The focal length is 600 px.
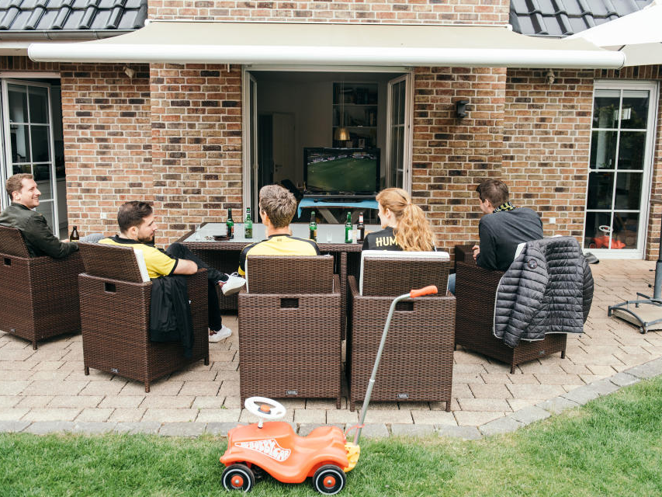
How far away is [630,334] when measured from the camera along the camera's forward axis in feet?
16.8

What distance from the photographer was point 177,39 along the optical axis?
4818 millimetres

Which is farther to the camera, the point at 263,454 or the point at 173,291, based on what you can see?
the point at 173,291

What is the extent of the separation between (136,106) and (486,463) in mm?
5738

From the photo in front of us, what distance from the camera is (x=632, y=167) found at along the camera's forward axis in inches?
313

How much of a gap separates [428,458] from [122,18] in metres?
5.69

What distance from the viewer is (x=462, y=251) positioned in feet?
17.2

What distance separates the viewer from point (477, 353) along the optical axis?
4721 mm

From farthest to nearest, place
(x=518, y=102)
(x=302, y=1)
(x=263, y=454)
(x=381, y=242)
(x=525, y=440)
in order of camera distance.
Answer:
(x=518, y=102), (x=302, y=1), (x=381, y=242), (x=525, y=440), (x=263, y=454)

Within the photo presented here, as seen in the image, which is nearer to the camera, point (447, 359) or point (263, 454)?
point (263, 454)

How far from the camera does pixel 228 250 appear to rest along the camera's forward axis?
5.05 metres

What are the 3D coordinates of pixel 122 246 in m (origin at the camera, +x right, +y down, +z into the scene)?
(-1.31, -0.01, 3.77)

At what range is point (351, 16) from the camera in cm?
603

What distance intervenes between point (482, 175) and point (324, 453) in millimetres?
4401

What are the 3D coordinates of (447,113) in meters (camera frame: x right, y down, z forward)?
(1.22, -1.41, 6.34)

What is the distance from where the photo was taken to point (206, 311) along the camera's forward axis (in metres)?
4.23

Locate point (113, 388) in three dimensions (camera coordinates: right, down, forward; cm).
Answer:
(-142, 92, 393)

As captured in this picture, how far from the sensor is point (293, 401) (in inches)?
149

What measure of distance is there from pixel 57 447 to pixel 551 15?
20.9 feet

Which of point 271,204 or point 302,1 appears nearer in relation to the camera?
point 271,204

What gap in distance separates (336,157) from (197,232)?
341 centimetres

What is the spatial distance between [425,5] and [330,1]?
37.7 inches

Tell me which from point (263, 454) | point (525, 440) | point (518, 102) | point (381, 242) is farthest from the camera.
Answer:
point (518, 102)
